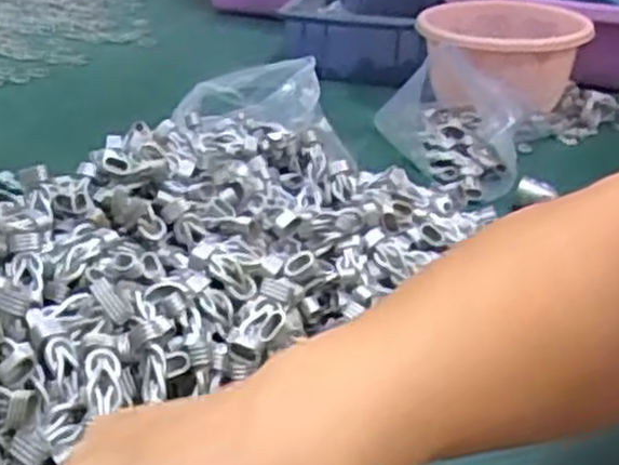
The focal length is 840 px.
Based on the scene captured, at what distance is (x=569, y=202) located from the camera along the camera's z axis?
1.110 ft

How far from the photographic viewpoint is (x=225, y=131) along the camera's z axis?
1.754 feet

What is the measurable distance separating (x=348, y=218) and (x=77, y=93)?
483mm

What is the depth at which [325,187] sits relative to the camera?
0.531 meters

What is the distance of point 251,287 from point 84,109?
477mm

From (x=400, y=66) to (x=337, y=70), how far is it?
0.065 metres

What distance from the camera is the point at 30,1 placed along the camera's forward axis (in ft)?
3.703

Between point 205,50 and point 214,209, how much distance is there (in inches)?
22.66

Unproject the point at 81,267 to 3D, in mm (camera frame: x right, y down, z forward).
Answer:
(-110, 17, 395)

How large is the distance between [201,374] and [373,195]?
0.705ft

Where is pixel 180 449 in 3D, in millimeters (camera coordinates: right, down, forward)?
(-37, 61, 241)

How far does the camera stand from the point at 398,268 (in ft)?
1.525

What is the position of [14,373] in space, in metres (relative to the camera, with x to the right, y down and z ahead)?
(-0.117, 0.056, 0.327)

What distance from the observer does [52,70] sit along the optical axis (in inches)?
35.14

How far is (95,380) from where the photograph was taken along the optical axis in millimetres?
329

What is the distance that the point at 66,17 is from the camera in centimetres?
107.6

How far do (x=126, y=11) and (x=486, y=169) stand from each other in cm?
66.1

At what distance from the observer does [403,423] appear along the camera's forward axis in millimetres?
255
